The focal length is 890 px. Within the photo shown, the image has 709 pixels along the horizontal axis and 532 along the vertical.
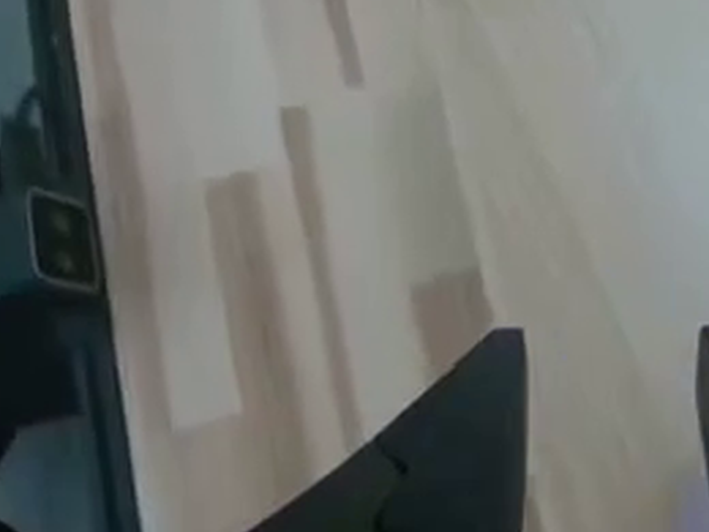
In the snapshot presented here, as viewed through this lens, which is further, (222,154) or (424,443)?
(222,154)

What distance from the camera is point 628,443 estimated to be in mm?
236

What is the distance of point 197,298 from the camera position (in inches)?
17.28

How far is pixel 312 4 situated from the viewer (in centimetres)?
45.0

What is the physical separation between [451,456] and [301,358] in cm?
35.1

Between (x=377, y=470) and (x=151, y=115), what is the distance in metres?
0.41

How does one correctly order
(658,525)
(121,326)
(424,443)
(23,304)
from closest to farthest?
(424,443) → (658,525) → (23,304) → (121,326)

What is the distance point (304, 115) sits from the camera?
0.44 metres

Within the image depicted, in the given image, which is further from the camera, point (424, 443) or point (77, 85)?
point (77, 85)

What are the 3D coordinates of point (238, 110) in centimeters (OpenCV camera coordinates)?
(-5.5, -7.7, 45.0)

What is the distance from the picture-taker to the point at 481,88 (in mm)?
263

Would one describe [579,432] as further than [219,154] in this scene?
No

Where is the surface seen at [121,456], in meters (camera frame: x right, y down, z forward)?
(-0.103, 0.086, 0.436)

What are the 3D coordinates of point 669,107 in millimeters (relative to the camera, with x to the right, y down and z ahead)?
(92, -46, 246)

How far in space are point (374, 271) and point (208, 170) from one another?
9.8cm

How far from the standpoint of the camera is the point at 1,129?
17.46 inches

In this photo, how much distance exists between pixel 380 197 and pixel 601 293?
0.632 feet

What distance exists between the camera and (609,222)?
246 millimetres

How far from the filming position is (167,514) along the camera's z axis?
0.42 metres

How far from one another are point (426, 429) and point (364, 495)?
12mm

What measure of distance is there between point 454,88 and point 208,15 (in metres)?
0.24

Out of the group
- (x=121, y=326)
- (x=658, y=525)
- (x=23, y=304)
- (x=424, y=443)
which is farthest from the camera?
(x=121, y=326)

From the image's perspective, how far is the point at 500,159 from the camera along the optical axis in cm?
25.8
